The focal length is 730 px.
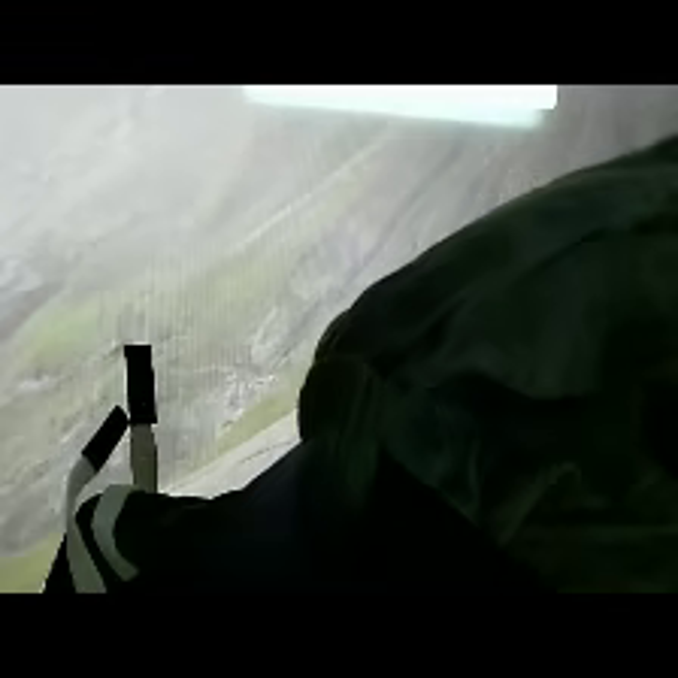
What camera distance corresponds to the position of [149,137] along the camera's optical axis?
0.360 metres

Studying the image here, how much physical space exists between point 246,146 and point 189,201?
4.1 cm

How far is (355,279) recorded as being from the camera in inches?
15.37

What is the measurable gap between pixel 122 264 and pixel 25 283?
0.046m

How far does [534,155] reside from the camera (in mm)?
412

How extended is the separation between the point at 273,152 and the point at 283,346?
0.100 metres

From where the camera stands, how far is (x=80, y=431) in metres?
0.359

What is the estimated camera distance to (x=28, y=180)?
1.138 feet

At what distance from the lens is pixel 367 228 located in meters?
0.390

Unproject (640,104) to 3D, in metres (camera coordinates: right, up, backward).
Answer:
(0.190, 0.144, -0.426)

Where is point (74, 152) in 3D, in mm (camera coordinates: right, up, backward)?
(-117, 96, -351)

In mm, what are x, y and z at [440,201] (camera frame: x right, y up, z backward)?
(68, 82, -400)

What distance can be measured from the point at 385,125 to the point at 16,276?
204 mm

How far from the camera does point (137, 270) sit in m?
0.361

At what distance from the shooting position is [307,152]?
0.380 metres

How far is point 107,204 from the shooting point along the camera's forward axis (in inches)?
14.01

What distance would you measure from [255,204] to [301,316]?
0.205 feet

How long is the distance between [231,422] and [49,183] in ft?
0.485
